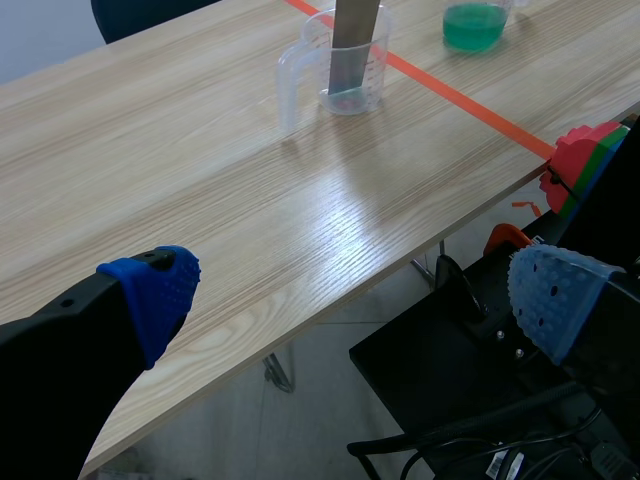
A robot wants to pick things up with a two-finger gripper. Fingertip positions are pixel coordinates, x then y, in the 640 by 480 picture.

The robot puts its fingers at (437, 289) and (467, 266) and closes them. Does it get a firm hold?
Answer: Yes

